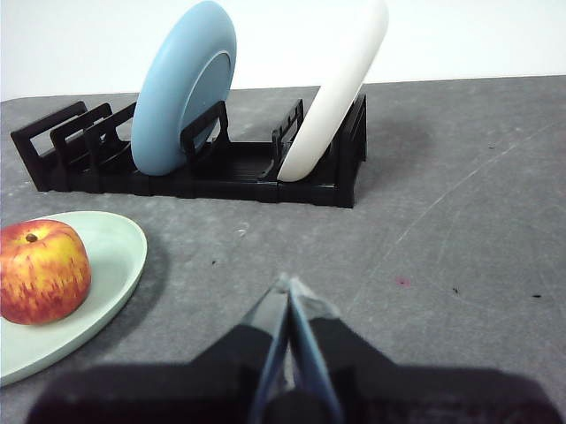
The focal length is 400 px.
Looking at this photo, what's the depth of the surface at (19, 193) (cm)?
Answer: 51.2 centimeters
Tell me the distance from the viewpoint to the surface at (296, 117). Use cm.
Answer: 44.5 centimeters
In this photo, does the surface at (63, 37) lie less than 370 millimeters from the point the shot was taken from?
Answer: no
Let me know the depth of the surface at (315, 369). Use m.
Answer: 0.085 meters
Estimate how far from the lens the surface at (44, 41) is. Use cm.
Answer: 84.9 centimeters
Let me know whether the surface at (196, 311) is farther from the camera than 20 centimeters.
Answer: yes
